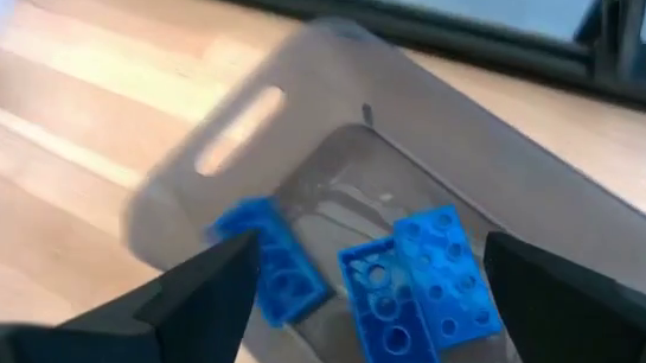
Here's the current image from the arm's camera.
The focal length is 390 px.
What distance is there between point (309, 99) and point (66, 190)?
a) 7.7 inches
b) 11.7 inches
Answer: a
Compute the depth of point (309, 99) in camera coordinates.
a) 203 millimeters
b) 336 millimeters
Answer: a
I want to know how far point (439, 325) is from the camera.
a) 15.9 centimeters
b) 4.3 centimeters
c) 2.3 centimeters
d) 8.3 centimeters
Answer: a
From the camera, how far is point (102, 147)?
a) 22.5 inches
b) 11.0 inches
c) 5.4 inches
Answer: b
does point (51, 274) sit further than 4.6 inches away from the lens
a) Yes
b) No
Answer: a
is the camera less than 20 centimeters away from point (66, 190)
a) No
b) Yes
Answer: a
